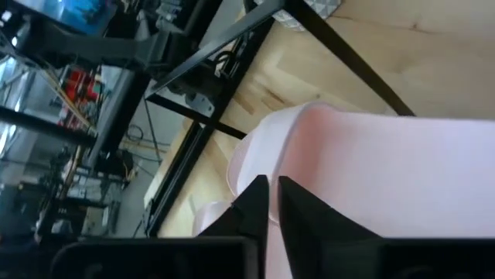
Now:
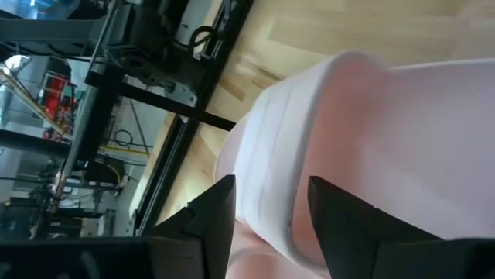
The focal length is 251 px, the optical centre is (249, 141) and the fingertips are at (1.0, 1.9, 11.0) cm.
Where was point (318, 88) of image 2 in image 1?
[296, 123]
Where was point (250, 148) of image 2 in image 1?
[253, 156]
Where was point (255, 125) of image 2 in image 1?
[258, 140]
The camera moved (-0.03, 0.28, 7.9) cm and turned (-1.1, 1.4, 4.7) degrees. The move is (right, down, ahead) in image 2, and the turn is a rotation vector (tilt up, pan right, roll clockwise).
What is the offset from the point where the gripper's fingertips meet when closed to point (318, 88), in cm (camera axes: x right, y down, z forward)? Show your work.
In image 1: (296, 123)
Lens distortion: small
Corrected for the turn = (296, 123) rotated by (1.1, -1.4, -4.7) degrees = (288, 115)
Shift in x = 288 − 318 = -30 px
Pixels from centre = 288 − 249 = 39 px
Depth = (focal length × move right − pixels from centre × move ahead) ÷ shift = (251 × (-0.03) − 39 × 7.9) ÷ (-30) = (-7.53 − 308.1) ÷ (-30) = -315.63 ÷ (-30) = 10.5 cm
Right of the camera = (x − centre x) × depth ÷ focal length = (318 − 249) × 10.5 ÷ 251 = 2.9 cm
Down from the camera = (y − centre y) × depth ÷ focal length = (88 − 141) × 10.5 ÷ 251 = -2.2 cm
Offset = (right, down, depth) − fingertips = (2.9, -2.2, 10.5) − (1.0, 1.9, 11.0) = (1.9, -4.1, -0.5) cm
Between the fingers? no
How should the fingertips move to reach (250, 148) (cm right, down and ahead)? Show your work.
In image 1: (253, 156)
Lens distortion: small
Corrected for the turn = (253, 156) rotated by (1.1, -1.4, -4.7) degrees = (248, 151)
Shift in y = 151 − 148 = 3 px, too small to triangulate
Estimated depth ≈ 13.6 cm
Right of the camera = (x − centre x) × depth ÷ focal length = (250 − 249) × 13.6 ÷ 251 = 0.1 cm
Down from the camera = (y − centre y) × depth ÷ focal length = (148 − 141) × 13.6 ÷ 251 = 0.4 cm
Offset = (right, down, depth) − fingertips = (0.1, 0.4, 13.6) − (1.0, 1.9, 11.0) = (-0.9, -1.5, 2.6) cm
Between the fingers? no
